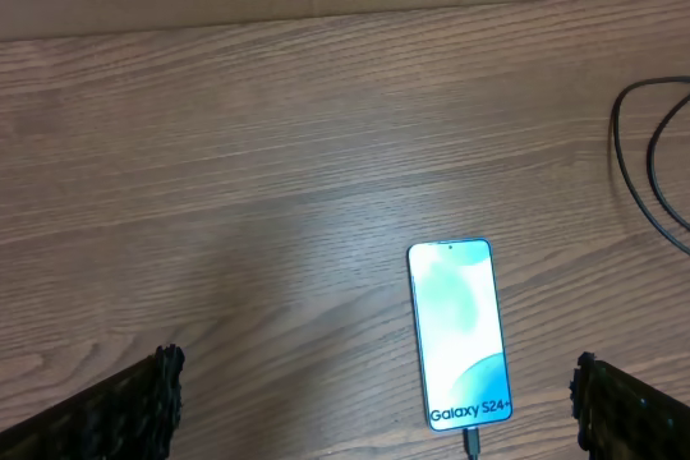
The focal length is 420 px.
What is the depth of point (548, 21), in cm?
42.4
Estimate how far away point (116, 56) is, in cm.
35.1
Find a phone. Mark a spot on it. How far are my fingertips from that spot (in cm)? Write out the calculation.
Where the fingertips would meet: at (377, 377), depth ≈ 9.5 cm
Phone: at (464, 364), depth ≈ 35.4 cm
Ahead = object depth - fingertip depth = 35.4 - 9.5 = 25.9 cm
Right of the fingertips ≈ 7.1 cm
Down from the fingertips ≈ 8.1 cm
Straight-line distance = sqrt(ahead^2 + right^2 + down^2) = sqrt(25.9^2 + 7.1^2 + 8.1^2) = 28.1 cm
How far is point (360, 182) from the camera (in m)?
0.370
